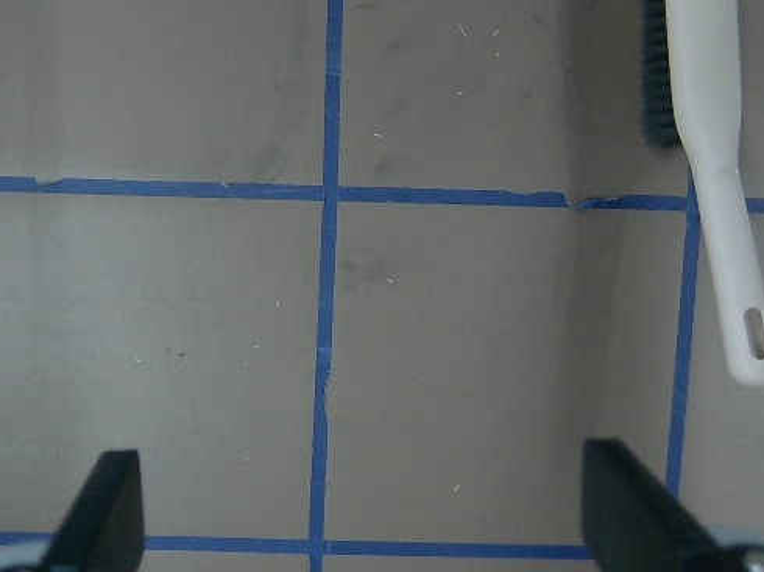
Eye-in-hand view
From this vantage point, how far off is the brush? Reply in plain English.
=> About 41 centimeters from the camera.
The gripper must shift which way to line up with the brush, left or right? Reply in plain English.
=> The answer is right.
Please tell me how far I should go up or down in the tool frame to center on the brush. Reply in plain English.
=> Nudge it 8 centimeters up.
